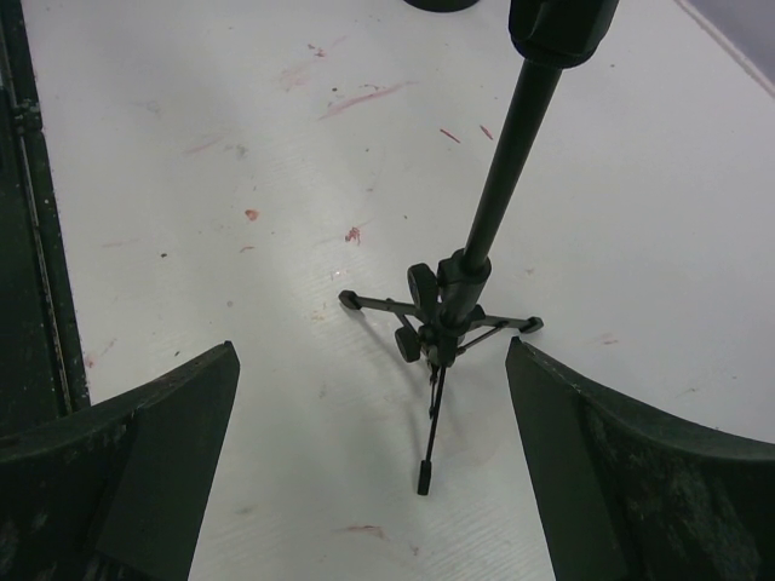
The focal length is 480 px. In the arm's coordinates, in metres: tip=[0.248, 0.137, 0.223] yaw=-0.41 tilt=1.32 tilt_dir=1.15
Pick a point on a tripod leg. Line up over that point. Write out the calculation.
Tripod leg: at (426, 466)
Where the gripper would land: (371, 449)
Gap right in the picture ≈ 0.037 m
Gap up in the picture ≈ -0.013 m
Picture right, in the arm's axes = (cos(yaw), sin(yaw)) = (cos(-0.41), sin(-0.41)) = (0.917, -0.399)
Picture up, in the arm's axes = (-sin(yaw), cos(yaw)) = (0.399, 0.917)
Move = gap right · picture right + gap up · picture up = 0.037 · (0.917, -0.399) + (-0.013) · (0.399, 0.917) = (0.029, -0.027) m
Goal = tip + move = (0.248, 0.137) + (0.029, -0.027) = (0.277, 0.110) m
Length of the move = √(0.029² + (-0.027)²) = 0.040 m
Lined up to begin with (within 0.02 m)? 0.040 ≥ 0.02, so no
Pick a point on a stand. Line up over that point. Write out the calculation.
Stand: at (555, 35)
Where the gripper would land: (371, 449)
Gap right in the picture ≈ 0.041 m
Gap up in the picture ≈ 0.051 m
Picture right, in the arm's axes = (cos(yaw), sin(yaw)) = (cos(-0.41), sin(-0.41)) = (0.917, -0.399)
Picture up, in the arm's axes = (-sin(yaw), cos(yaw)) = (0.399, 0.917)
Move = gap right · picture right + gap up · picture up = 0.041 · (0.917, -0.399) + 0.051 · (0.399, 0.917) = (0.058, 0.030) m
Goal = tip + move = (0.248, 0.137) + (0.058, 0.030) = (0.306, 0.167) m
Length of the move = √(0.058² + 0.030²) = 0.065 m
Lined up to begin with (within 0.02 m)? 0.065 ≥ 0.02, so no
